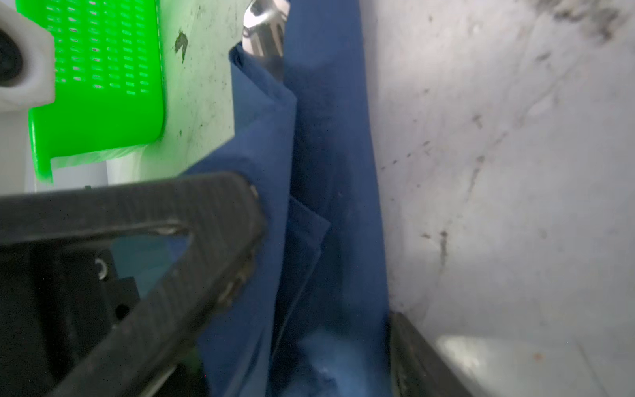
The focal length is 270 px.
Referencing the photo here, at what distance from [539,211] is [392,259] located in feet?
0.150

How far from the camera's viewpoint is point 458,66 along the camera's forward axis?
0.255ft

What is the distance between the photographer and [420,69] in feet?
0.278

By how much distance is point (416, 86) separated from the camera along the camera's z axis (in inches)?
3.39

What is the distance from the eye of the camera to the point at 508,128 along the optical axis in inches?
2.83

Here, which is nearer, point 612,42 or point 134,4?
point 612,42

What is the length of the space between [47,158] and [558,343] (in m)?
0.309

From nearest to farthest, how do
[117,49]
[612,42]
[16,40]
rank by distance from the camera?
[612,42], [16,40], [117,49]

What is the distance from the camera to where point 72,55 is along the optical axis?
195 millimetres

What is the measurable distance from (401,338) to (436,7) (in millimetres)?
95

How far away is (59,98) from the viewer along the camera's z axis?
0.628 ft

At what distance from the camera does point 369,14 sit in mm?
94

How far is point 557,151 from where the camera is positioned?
6.6cm

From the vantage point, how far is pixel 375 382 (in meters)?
0.097

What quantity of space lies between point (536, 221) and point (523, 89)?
32 mm

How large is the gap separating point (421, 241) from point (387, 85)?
52 millimetres

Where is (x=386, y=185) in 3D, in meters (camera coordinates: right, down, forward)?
(0.025, -0.005, 0.098)

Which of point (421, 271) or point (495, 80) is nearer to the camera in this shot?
point (495, 80)

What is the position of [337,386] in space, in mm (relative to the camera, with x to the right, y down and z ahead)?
(7, 66, 107)

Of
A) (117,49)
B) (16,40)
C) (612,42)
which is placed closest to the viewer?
(612,42)

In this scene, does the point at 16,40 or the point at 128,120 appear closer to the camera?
the point at 16,40

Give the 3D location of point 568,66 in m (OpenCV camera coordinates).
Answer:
(0.059, -0.029, 0.063)

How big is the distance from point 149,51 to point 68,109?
0.088 m
